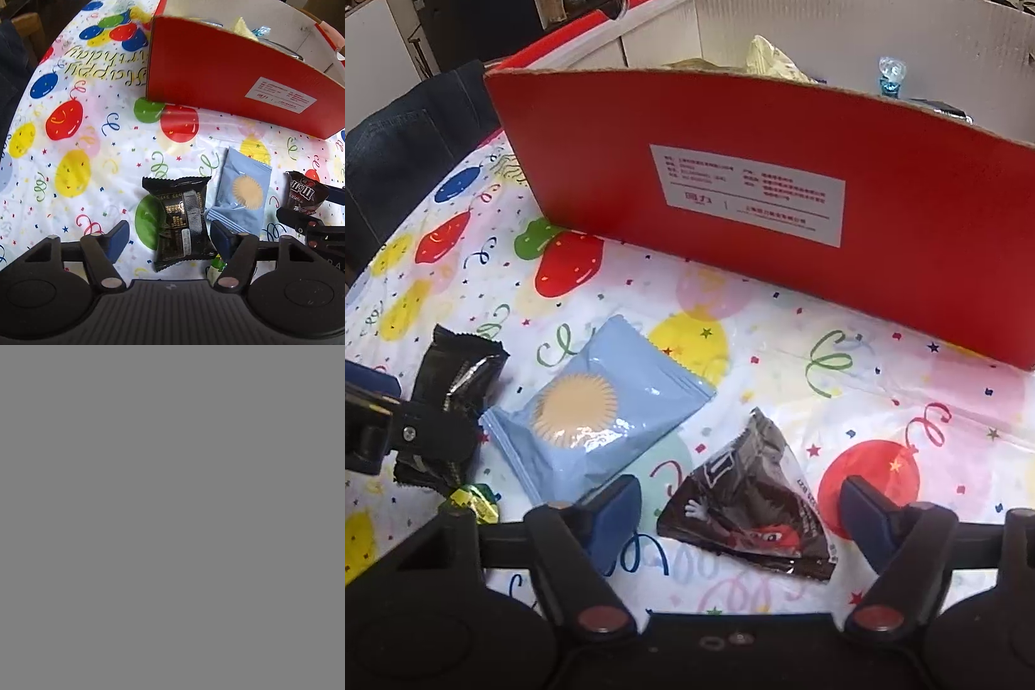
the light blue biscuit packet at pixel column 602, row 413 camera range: 7.2 in
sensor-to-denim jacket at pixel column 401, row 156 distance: 17.8 in
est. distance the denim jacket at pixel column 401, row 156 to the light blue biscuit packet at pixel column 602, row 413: 19.3 in
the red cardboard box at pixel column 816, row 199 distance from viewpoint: 6.3 in
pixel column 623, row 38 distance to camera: 10.1 in
